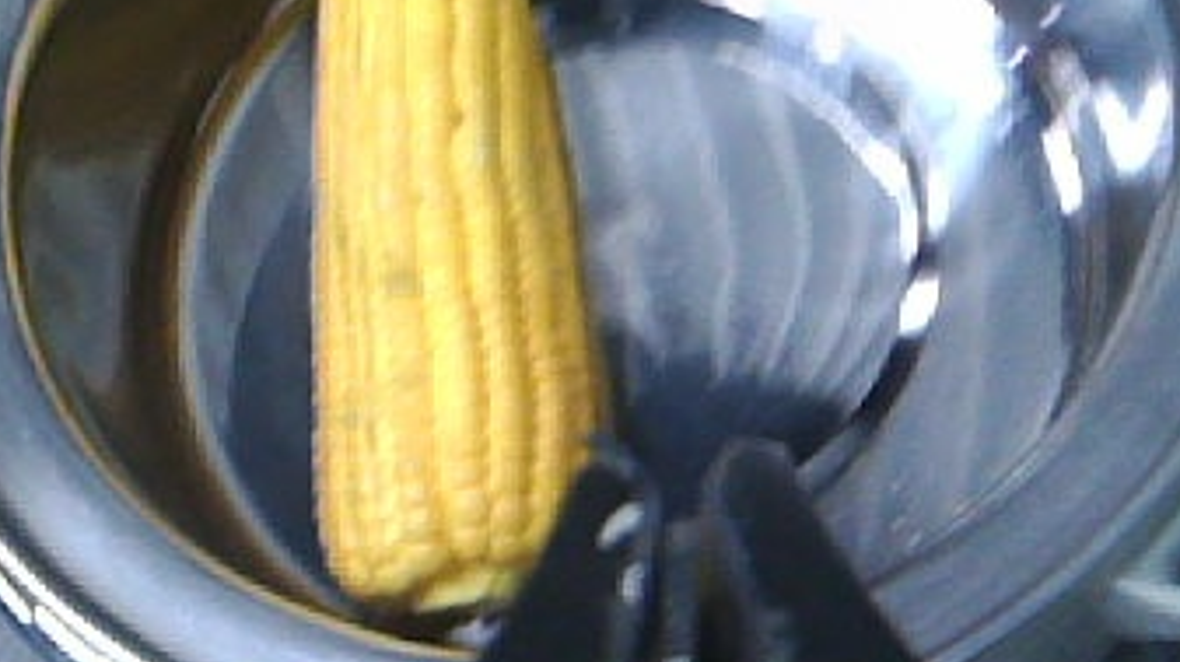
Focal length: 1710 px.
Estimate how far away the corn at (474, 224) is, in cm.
31.7
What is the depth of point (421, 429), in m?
0.294
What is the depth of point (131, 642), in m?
0.245
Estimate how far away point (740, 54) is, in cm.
39.4
